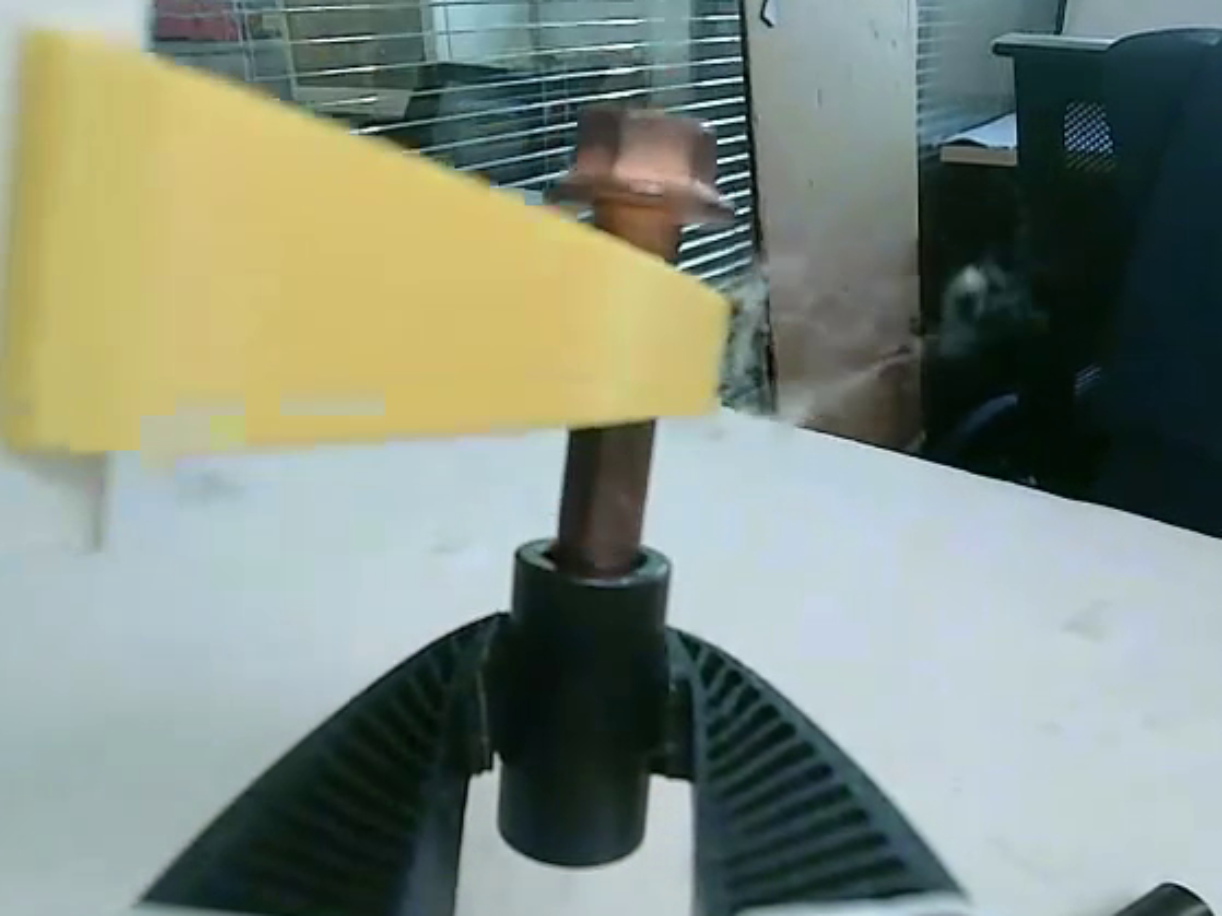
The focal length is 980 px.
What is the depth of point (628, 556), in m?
0.13
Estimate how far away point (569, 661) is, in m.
0.13
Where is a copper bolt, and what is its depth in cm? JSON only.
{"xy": [645, 167], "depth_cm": 11.9}
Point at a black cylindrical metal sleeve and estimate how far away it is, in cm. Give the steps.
Pixel: (578, 676)
Endpoints: (575, 864), (581, 578)
Size in pixels = sqrt((581 - 575)**2 + (864 - 578)**2) = 286 px
Real size ~ 3.9 cm
Depth = focal length * real size / size in pixels = 980 * 3.9 / 286 = 13.4 cm
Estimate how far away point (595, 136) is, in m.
0.12
